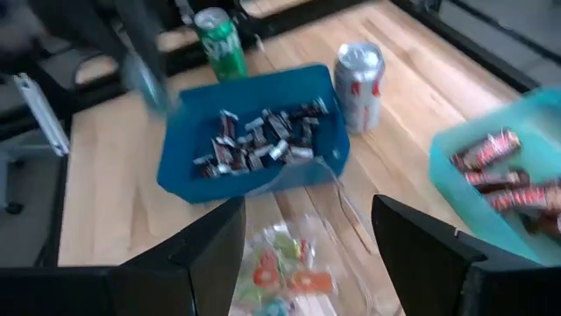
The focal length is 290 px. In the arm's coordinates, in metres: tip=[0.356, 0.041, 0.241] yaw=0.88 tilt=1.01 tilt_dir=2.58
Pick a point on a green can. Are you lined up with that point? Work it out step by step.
Green can: at (216, 32)
Where the gripper would land if lowered vertically: (340, 309)
Error right in the picture ≈ -0.154 m
Error up in the picture ≈ 0.389 m
Picture right, in the arm's axes = (cos(yaw), sin(yaw)) = (cos(0.88), sin(0.88)) = (0.637, 0.771)
Picture up, in the arm's axes = (-sin(yaw), cos(yaw)) = (-0.771, 0.637)
Move = error right × picture right + error up × picture up = -0.154 × (0.637, 0.771) + 0.389 × (-0.771, 0.637) = (-0.398, 0.129) m
Goal = tip + move = (0.356, 0.041) + (-0.398, 0.129) = (-0.042, 0.170) m
Length of the move = √((-0.398)² + 0.129²) = 0.418 m
Lined up (within 0.02 m)? 0.418 ≥ 0.02, so no
